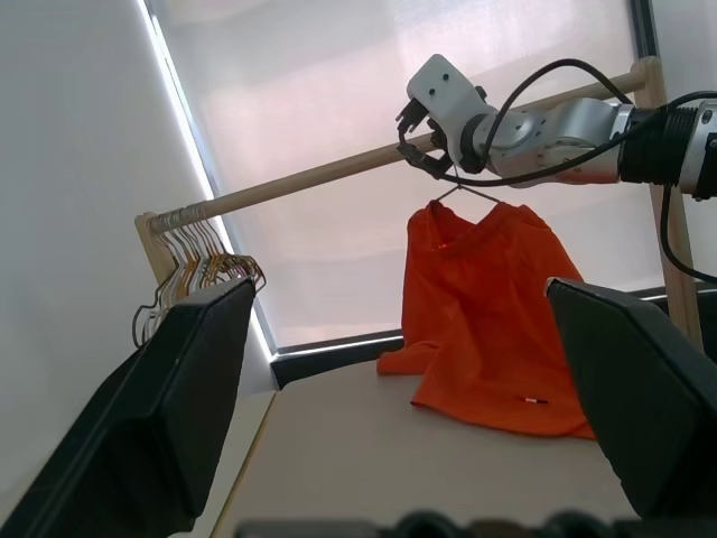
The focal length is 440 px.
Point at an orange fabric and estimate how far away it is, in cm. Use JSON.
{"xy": [482, 336], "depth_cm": 59.0}
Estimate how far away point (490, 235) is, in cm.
58.7
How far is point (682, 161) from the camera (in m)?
0.31
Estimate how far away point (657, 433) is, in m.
0.07
